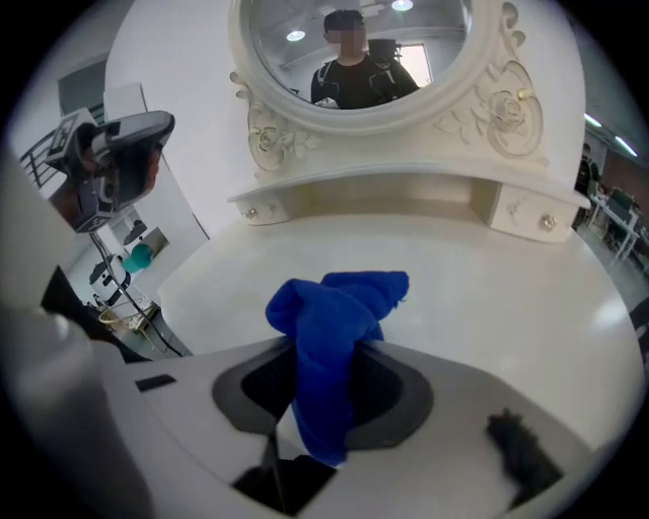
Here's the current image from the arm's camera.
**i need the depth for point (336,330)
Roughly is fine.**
About 8 centimetres from the camera.

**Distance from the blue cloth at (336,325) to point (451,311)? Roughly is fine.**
It's about 11 centimetres.

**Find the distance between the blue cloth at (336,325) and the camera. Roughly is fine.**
Somewhere near 8 centimetres.

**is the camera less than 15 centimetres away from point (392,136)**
no

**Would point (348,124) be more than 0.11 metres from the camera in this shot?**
yes

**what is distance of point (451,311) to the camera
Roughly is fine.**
Maybe 11 centimetres.

